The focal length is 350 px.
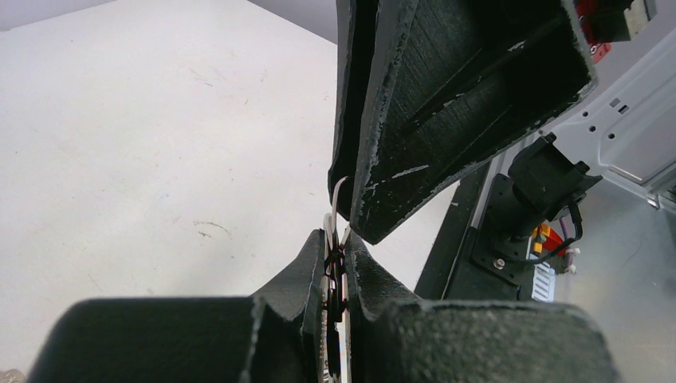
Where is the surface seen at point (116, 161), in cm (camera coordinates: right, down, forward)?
(-27.1, -4.0, 41.2)

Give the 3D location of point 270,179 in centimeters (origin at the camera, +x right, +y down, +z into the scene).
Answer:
(-9.3, -2.1, 45.2)

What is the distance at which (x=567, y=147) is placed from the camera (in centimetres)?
38.4

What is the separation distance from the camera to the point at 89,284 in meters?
0.321

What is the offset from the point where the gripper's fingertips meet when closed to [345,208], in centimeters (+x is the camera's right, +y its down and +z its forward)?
(0.3, -1.3, -1.9)

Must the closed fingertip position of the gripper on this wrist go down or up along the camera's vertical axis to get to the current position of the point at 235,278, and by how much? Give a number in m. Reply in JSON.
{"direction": "down", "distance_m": 0.069}

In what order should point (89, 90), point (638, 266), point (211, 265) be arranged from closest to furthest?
point (211, 265) → point (89, 90) → point (638, 266)

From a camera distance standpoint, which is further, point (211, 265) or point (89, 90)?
point (89, 90)

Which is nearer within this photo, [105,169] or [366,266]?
[366,266]

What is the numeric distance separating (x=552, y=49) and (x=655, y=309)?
0.564 metres

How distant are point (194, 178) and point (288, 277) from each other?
1.230 ft

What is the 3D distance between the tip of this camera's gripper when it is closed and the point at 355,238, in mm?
25

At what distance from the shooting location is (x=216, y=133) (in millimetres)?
479

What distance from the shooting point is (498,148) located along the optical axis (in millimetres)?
103

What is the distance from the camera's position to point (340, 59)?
4.66 inches

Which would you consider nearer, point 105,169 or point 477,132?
point 477,132

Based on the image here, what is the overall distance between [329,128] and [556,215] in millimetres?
331

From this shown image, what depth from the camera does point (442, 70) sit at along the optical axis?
0.098 meters

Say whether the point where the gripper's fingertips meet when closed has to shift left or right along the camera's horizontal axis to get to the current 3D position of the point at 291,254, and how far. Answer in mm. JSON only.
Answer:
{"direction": "left", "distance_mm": 56}

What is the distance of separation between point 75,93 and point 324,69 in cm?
38.5

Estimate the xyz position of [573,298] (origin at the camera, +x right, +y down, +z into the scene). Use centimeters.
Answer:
(30.4, 13.6, 44.9)

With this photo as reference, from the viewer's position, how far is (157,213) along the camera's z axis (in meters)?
0.383

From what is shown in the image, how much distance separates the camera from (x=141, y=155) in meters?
0.425

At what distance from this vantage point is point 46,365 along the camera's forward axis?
31 millimetres

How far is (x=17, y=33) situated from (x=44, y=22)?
4.3 centimetres

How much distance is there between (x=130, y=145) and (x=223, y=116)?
0.422ft

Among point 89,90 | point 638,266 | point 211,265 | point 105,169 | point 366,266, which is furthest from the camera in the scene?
point 638,266
